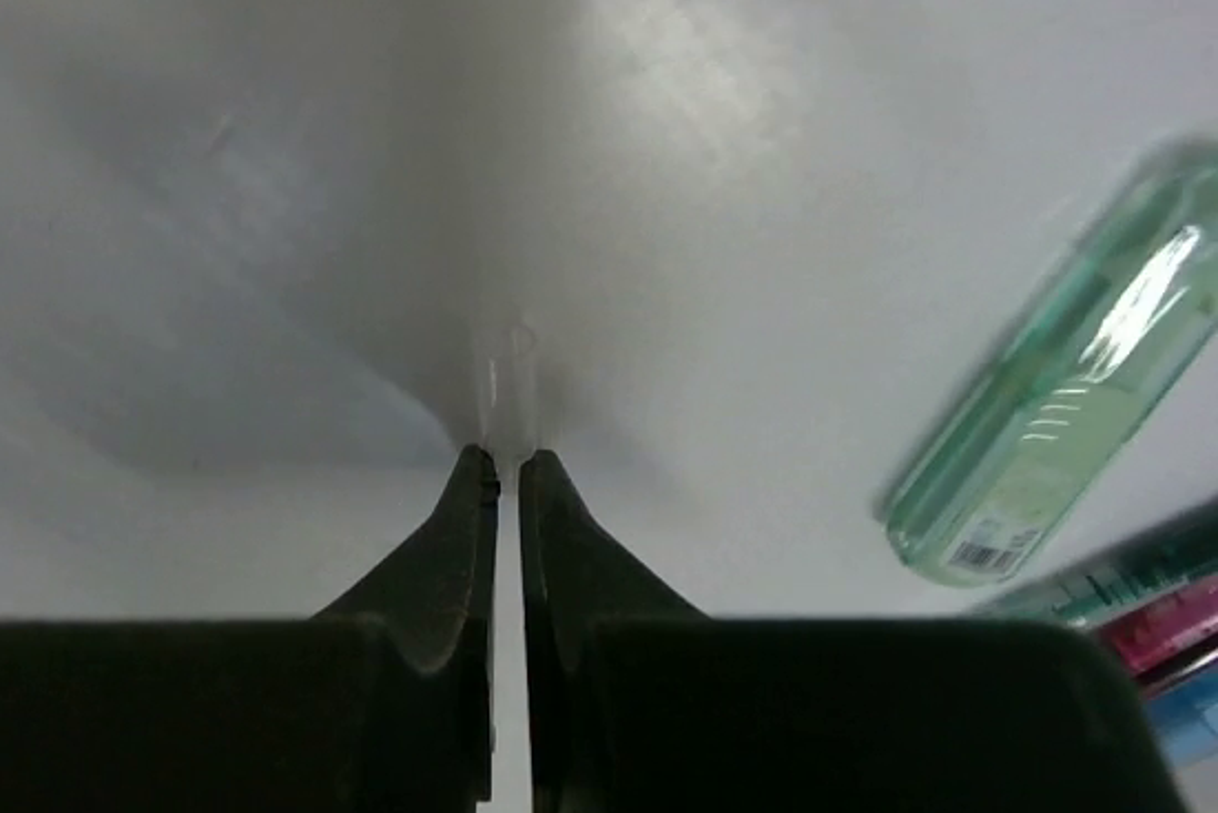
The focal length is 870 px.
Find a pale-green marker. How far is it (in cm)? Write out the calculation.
Position in the image: (1064, 395)
Opposite edges: (1017, 317), (1144, 420)
Size in the image = √((1144 - 1017)² + (420 - 317)²) = 164 px
Actual size ≈ 2.7 cm
Depth = focal length · actual size / size in the image = 870 · 2.7 / 164 = 14.3 cm
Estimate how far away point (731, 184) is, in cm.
12.6
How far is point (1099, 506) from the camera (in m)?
0.171
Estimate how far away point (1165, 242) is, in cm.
12.8
